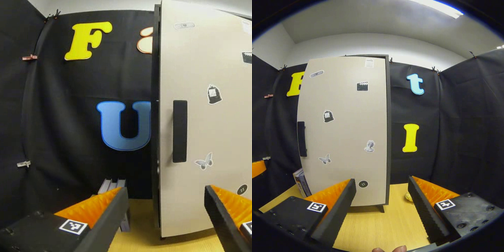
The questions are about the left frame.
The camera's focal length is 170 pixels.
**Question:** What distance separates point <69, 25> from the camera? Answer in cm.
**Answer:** 87.5 cm

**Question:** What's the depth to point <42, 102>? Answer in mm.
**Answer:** 908 mm

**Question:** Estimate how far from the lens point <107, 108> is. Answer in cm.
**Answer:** 89.4 cm

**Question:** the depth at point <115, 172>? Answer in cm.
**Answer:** 92.5 cm

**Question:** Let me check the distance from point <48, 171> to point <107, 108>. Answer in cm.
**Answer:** 61.5 cm

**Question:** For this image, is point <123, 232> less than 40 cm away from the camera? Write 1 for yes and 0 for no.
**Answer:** 0

